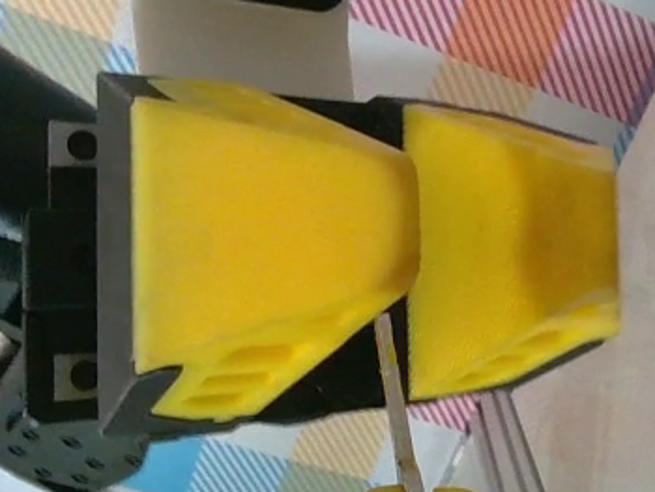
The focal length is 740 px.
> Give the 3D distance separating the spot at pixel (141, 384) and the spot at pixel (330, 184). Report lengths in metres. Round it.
0.04
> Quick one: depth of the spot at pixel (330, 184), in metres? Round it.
0.08
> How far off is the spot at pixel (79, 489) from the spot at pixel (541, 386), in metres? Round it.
0.42
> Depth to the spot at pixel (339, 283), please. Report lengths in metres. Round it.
0.08
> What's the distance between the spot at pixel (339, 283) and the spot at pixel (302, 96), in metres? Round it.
0.09
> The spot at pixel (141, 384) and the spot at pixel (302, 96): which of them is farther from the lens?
spot at pixel (302, 96)
